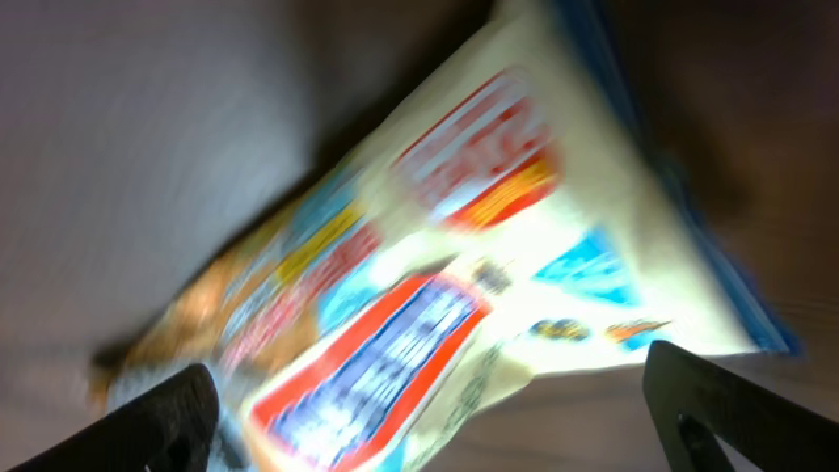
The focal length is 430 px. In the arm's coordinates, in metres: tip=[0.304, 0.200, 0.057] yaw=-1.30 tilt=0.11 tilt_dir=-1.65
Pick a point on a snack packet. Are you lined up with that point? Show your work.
Snack packet: at (485, 262)
Spot straight below the gripper: (402, 284)
Offset right in the picture ≈ 0.027 m
Offset up in the picture ≈ 0.007 m
Picture right, in the arm's axes = (cos(yaw), sin(yaw)) = (cos(-1.30), sin(-1.30)) = (0.267, -0.964)
Picture up, in the arm's axes = (-sin(yaw), cos(yaw)) = (0.964, 0.267)
Move = offset right × picture right + offset up × picture up = 0.027 × (0.267, -0.964) + 0.007 × (0.964, 0.267) = (0.014, -0.024) m
Target = tip + move = (0.304, 0.200) + (0.014, -0.024) = (0.318, 0.176) m
Length of the move = √(0.014² + (-0.024)²) = 0.028 m
Lined up (within 0.02 m)? 0.028 ≥ 0.02, so no
